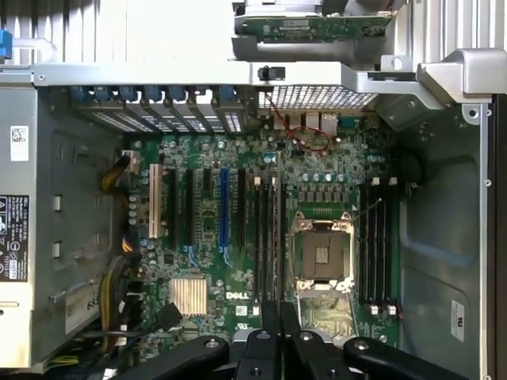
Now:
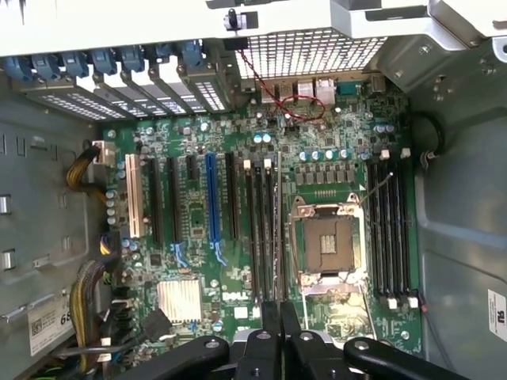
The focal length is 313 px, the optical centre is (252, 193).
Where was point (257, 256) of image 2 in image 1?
[259, 262]
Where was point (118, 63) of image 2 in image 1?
[163, 92]
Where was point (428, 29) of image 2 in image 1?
[415, 91]
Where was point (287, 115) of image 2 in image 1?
[294, 141]
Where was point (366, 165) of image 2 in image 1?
[359, 189]
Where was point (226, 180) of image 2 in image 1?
[238, 193]
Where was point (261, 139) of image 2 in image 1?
[271, 160]
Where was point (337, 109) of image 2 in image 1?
[338, 139]
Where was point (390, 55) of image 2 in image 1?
[385, 102]
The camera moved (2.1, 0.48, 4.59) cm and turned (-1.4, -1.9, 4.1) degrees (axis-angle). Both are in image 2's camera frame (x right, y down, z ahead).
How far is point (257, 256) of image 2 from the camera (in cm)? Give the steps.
In image 1: (259, 262)
Lens distortion: small
Corrected for the turn = (259, 262) rotated by (1.4, 1.9, -4.1) degrees = (274, 253)
Shift in x = 274 − 257 = 17 px
Pixels from centre = 274 − 252 = 22 px
Depth = (focal length × move right − pixels from centre × move ahead) / shift = (313 × 2.1 − 22 × 4.59) / 17 = (657.3 − 100.98) / 17 = 556.32 / 17 = 32.7 cm
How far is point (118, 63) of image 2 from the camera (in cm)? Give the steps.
In image 1: (163, 92)
Lens distortion: small
Corrected for the turn = (163, 92) rotated by (1.4, 1.9, -4.1) degrees = (166, 91)
Shift in x = 166 − 118 = 48 px
Pixels from centre = 166 − 252 = -86 px
Depth = (focal length × move right − pixels from centre × move ahead) / shift = (313 × 2.1 − (-86) × 4.59) / 48 = (657.3 − (-394.74)) / 48 = 1052.04 / 48 = 21.9 cm
